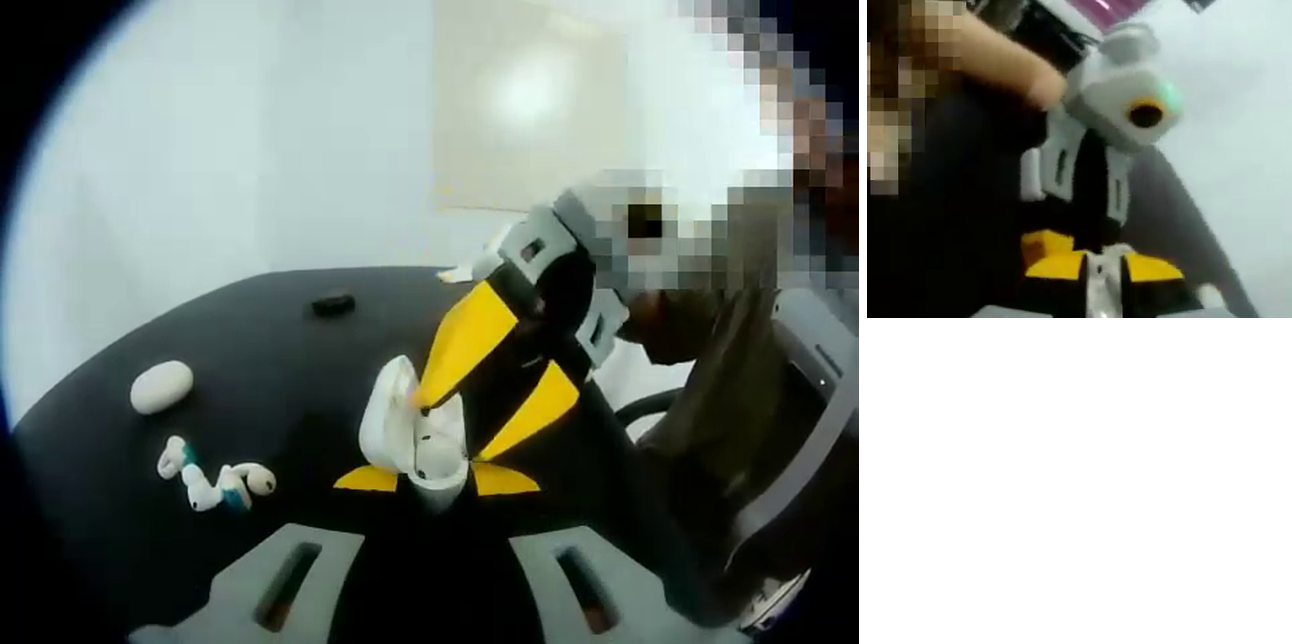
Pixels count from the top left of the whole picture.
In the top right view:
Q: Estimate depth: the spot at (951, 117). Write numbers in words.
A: seventeen centimetres
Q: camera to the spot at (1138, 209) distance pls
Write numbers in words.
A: thirty-two centimetres
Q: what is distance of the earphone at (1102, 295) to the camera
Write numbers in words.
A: twelve centimetres
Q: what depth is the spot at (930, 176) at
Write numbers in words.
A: twelve centimetres
